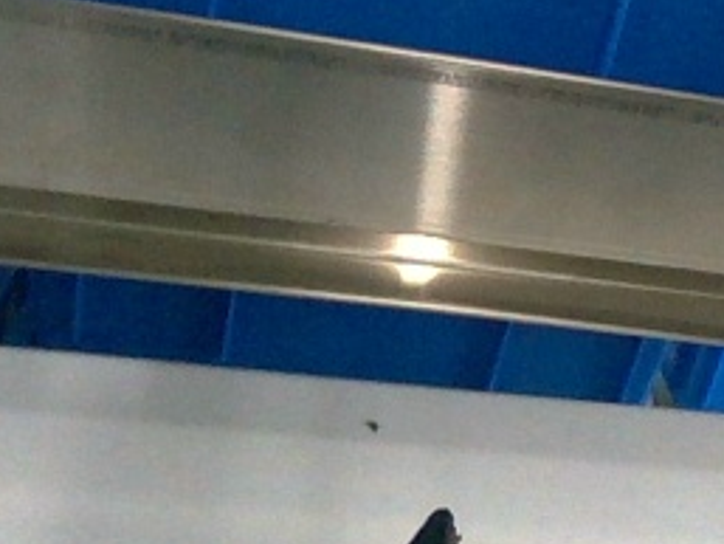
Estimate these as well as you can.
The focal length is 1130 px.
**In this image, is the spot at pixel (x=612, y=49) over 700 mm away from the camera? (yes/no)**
No

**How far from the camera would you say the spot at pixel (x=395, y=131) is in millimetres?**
367 mm

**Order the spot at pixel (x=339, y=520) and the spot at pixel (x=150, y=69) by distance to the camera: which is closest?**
The spot at pixel (x=150, y=69)

